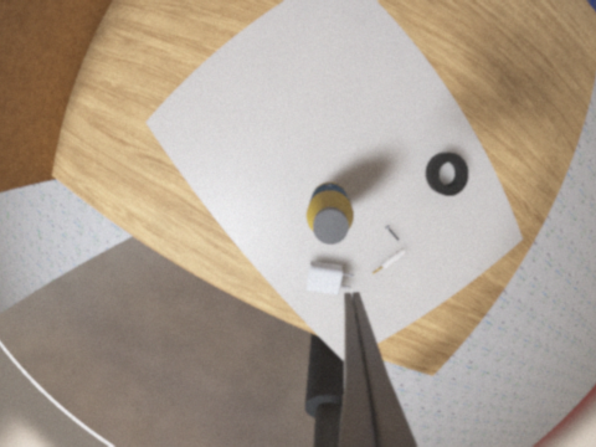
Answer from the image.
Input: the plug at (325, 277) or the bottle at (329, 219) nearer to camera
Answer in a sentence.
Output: Depth-wise, of the plug at (325, 277) and the bottle at (329, 219), the nearer is the bottle.
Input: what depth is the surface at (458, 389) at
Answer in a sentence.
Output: The distance from the camera to the surface at (458, 389) is 157.0 cm.
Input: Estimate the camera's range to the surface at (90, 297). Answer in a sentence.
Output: In this image, the depth of the surface at (90, 297) is roughly 55.4 cm.
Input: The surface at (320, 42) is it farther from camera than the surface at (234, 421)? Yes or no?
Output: No.
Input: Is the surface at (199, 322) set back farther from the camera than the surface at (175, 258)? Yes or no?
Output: Yes.
